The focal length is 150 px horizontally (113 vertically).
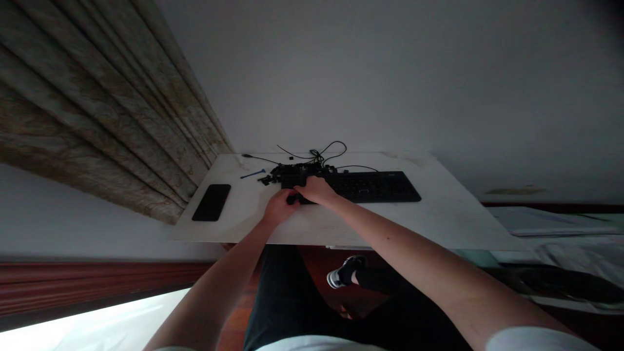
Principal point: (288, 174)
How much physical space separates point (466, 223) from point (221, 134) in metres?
0.794

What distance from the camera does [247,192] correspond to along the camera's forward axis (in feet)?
1.670

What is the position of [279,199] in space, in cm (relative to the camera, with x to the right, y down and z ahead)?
(-2.5, 8.9, 41.5)

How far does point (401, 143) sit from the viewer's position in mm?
597

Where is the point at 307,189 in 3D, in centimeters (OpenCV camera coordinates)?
(4.6, 4.6, 36.8)

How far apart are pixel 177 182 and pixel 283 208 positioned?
0.310 m

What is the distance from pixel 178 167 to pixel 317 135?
50.0 centimetres

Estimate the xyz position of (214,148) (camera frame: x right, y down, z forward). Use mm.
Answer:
(-298, -141, 611)

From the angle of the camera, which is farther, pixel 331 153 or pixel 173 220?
pixel 331 153

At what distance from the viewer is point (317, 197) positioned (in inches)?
13.29

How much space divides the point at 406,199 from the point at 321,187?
0.968 feet

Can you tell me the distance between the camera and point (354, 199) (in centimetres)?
46.2

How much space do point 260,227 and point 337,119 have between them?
1.907 ft

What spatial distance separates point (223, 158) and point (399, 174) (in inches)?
26.02

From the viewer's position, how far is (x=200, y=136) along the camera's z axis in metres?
0.486

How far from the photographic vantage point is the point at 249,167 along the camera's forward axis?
1.925ft

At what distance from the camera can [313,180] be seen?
0.375 m

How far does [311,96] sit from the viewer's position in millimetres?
593

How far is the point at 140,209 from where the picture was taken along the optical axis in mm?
351

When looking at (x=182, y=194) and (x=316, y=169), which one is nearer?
(x=182, y=194)
